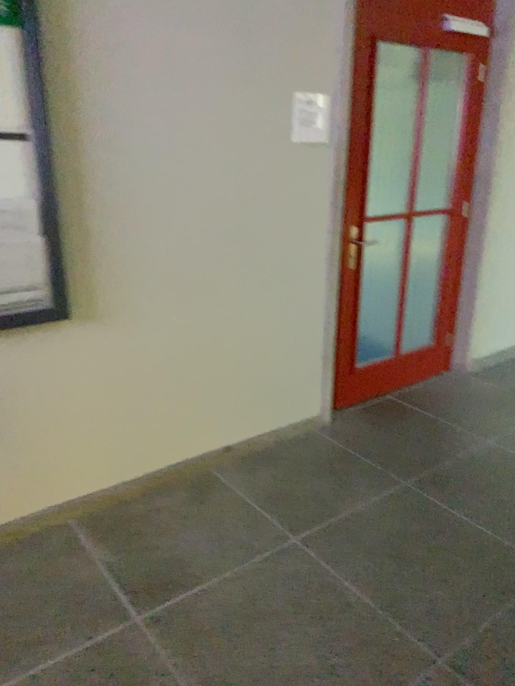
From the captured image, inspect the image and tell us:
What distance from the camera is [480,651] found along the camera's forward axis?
5.78ft

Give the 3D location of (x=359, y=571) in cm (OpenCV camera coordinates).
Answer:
(38, 87, 209)

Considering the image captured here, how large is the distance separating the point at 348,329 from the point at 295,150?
1102 mm

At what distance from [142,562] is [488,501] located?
151 centimetres

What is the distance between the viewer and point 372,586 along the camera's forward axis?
2014 mm

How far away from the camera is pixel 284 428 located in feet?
10.1

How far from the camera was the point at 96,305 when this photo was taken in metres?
2.23

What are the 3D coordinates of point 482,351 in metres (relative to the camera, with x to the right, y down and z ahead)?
(1.53, 0.11, 3.84)

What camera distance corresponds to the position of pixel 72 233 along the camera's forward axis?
82.4 inches

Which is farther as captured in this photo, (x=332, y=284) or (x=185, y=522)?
(x=332, y=284)

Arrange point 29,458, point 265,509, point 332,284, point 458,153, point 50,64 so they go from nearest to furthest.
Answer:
point 50,64
point 29,458
point 265,509
point 332,284
point 458,153

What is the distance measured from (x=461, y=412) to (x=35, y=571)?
2400 mm

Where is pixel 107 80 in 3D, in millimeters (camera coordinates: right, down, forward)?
(-532, -910, 2025)

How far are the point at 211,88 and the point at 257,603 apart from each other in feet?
6.38

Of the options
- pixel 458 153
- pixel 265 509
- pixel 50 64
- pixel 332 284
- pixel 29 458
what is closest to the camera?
pixel 50 64

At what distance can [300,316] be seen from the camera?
116 inches

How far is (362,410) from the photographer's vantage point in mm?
3346

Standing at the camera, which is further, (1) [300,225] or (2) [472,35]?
(2) [472,35]

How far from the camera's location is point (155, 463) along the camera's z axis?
2609 mm

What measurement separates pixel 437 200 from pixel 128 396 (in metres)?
2.51

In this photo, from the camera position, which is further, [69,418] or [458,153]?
[458,153]

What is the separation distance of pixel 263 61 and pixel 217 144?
41 centimetres

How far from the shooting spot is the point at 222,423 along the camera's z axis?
2.81 m
